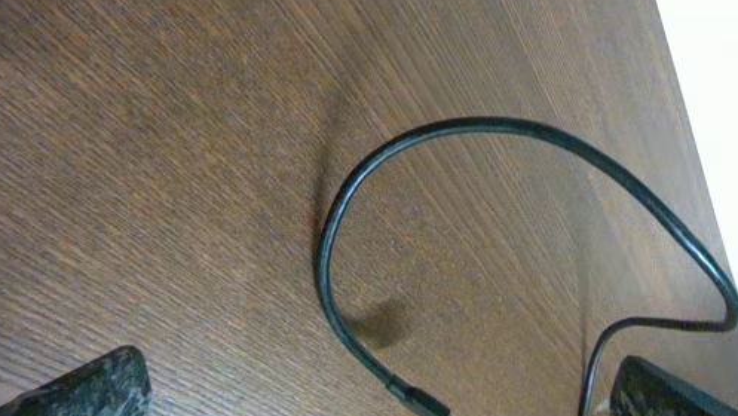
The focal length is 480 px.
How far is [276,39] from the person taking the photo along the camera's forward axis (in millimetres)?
178

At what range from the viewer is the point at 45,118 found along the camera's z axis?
0.141 metres

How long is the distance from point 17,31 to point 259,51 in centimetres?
7.0

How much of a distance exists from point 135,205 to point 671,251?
0.444 metres

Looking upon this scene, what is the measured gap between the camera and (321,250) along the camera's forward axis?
198 mm

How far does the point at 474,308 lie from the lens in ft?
0.871

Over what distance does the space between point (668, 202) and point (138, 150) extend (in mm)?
419

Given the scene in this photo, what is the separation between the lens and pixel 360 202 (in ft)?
0.689

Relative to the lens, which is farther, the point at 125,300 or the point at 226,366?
the point at 226,366

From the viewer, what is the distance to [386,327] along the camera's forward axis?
0.748 ft

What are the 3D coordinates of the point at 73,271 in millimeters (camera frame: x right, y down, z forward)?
(-90, 19, 150)

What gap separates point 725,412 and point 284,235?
15.0 cm

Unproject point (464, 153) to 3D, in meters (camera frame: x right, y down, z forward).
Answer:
(0.049, -0.028, 0.245)

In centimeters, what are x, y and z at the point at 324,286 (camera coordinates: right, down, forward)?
(-1.8, 3.2, 20.1)

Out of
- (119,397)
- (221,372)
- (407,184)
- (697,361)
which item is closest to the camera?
(119,397)

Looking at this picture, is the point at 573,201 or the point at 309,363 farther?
the point at 573,201

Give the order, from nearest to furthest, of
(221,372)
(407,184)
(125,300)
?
(125,300) < (221,372) < (407,184)

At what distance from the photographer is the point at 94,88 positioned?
147mm

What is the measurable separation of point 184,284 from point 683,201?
1.439 feet

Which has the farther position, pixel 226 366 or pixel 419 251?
pixel 419 251

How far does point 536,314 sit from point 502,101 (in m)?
0.139

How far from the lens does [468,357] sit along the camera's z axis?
0.268 meters

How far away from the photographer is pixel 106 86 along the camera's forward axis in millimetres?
148
